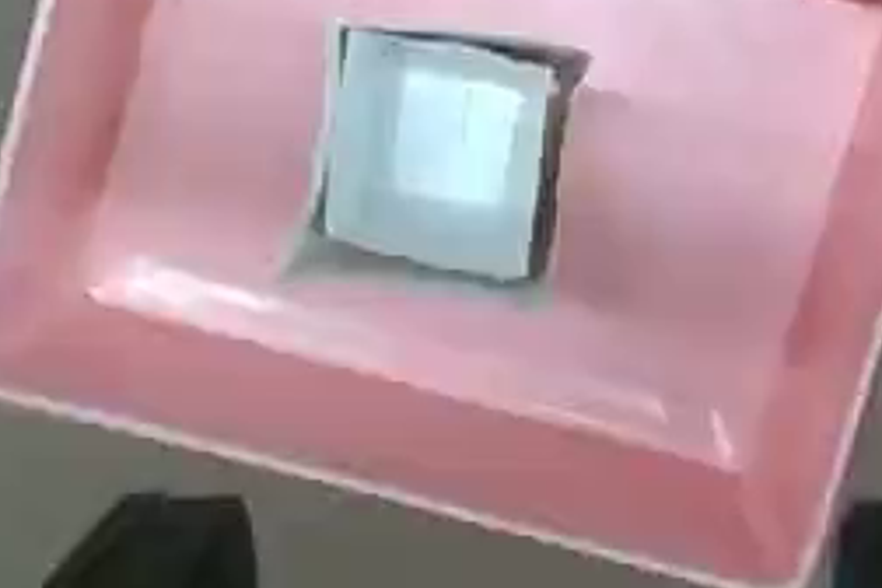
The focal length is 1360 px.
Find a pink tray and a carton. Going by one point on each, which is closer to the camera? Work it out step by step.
Pink tray: at (806, 197), depth ≈ 58.7 cm
Carton: at (446, 152), depth ≈ 43.6 cm
Depths: 43.6 < 58.7
Closer to the camera: carton
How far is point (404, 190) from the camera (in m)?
0.435
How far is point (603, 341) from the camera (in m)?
0.588
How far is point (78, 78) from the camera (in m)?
0.509
